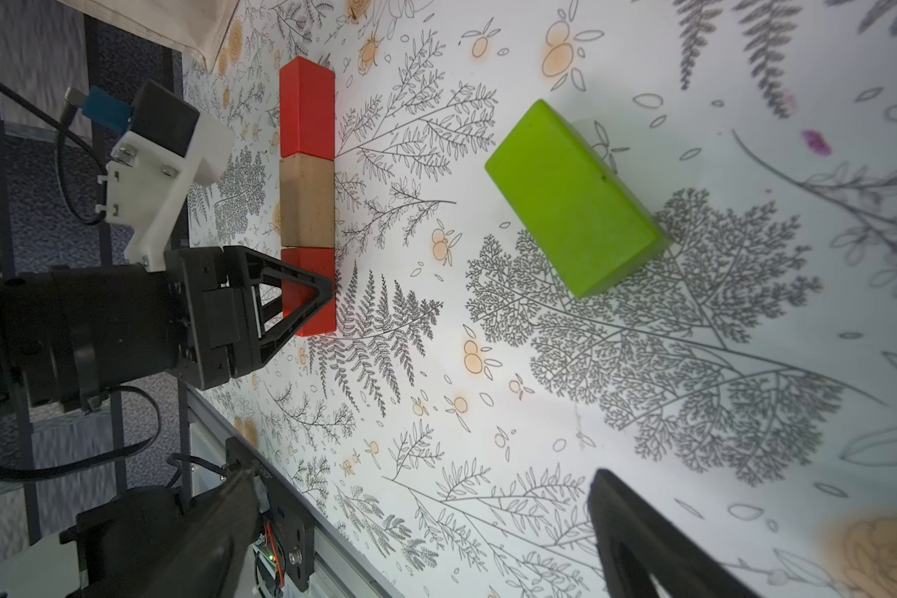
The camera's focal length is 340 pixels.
If we only count the gripper's forward direction, how far is the tan block near x=304, y=171 from the fingertips? -> 18.7 cm
Tell me the gap between the fingertips and the green block near x=598, y=235. -> 9.0 cm
Where does the red wooden block near x=304, y=78 sit laterally compared with the fingertips? -> left 7.9 cm
Along the direction of approach, how far does the red wooden block near x=304, y=78 lie ahead of the tips? -> 20.8 cm
To point the jaws dead-on at the tan block near x=304, y=171, how much should they move horizontally and vertically in the gripper's own frame? -> left 8.0 cm, up 5.1 cm
From the hand camera, give the red wooden block near x=304, y=78's vertical offset from the gripper centerline. -> up 10.5 cm
